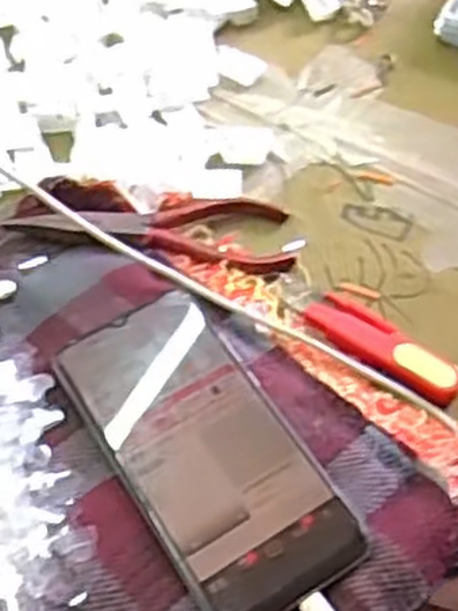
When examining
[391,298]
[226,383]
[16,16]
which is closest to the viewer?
[226,383]

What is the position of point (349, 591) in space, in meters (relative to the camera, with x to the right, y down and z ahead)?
(0.049, 0.116, 0.377)

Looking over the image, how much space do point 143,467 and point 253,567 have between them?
0.215ft

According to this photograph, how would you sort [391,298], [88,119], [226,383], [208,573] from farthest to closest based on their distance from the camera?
1. [88,119]
2. [391,298]
3. [226,383]
4. [208,573]

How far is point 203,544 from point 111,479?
0.169ft

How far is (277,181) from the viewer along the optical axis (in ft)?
1.769

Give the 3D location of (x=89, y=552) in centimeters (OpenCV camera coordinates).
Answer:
(-5.8, 10.2, 38.8)

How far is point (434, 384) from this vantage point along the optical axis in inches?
17.43

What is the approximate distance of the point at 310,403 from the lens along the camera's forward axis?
1.415 feet

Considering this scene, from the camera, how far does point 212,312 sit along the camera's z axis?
458 mm

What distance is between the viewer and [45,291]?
0.470m

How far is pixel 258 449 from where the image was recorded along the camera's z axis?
408 mm

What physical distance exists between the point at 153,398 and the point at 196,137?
0.192 meters

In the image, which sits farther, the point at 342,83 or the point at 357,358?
the point at 342,83

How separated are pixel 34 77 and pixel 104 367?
22.9 centimetres

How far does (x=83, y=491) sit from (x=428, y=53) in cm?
38.8

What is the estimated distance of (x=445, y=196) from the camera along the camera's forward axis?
0.535 meters

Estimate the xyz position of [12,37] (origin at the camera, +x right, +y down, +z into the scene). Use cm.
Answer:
(-14.1, -17.5, 59.8)

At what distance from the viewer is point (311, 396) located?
43.4 centimetres

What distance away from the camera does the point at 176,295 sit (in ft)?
1.503

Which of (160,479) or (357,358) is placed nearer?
(160,479)

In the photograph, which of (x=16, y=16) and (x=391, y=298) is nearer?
(x=391, y=298)

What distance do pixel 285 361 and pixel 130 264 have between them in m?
0.096
